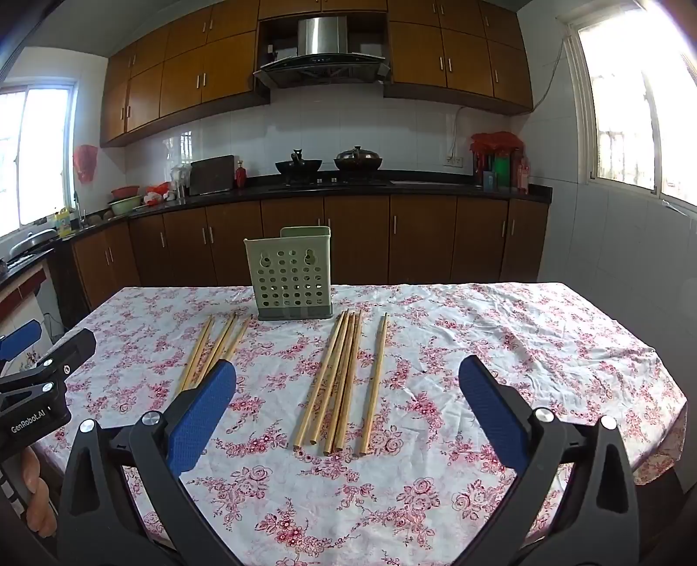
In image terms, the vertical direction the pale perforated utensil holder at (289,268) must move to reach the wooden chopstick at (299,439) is down.
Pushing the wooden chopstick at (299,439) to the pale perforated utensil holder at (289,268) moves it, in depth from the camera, farther
